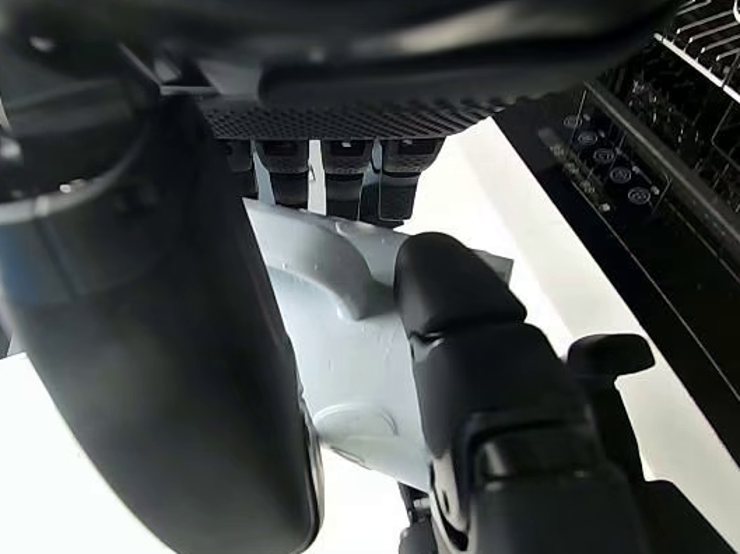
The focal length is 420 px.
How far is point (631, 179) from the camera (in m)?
0.375
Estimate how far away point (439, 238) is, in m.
0.087
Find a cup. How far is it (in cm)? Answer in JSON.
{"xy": [358, 332], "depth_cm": 10.1}
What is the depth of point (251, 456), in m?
0.066
